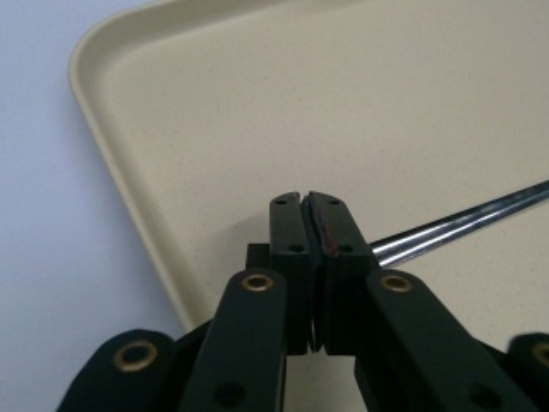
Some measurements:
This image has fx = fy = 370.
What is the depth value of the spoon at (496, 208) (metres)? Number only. 0.135
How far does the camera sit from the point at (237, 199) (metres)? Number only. 0.128
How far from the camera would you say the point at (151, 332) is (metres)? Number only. 0.060
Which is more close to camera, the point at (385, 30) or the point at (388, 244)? point at (388, 244)
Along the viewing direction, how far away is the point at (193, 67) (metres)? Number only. 0.155
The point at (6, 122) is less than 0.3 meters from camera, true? Yes
